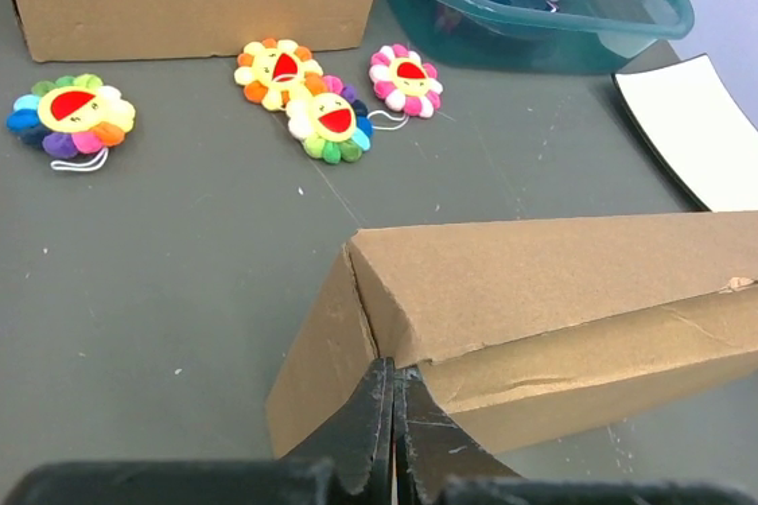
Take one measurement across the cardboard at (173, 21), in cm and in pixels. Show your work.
Actual size ≈ 25.4 cm
Opposite edges: (20, 21), (365, 21)
Size in pixels = 365 - 20 = 345 px
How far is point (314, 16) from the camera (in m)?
0.426
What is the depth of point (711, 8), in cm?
71.6
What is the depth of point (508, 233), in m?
0.181
